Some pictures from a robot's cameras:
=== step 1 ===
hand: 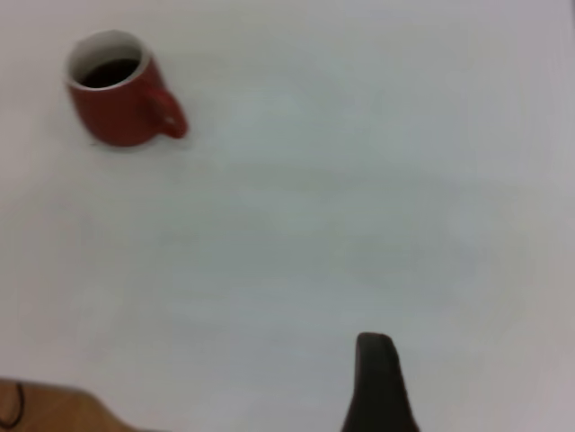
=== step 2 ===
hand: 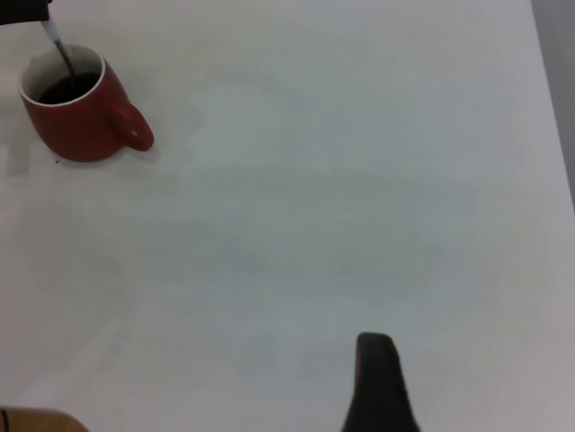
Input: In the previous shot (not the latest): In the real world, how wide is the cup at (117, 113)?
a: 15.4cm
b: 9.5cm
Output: b
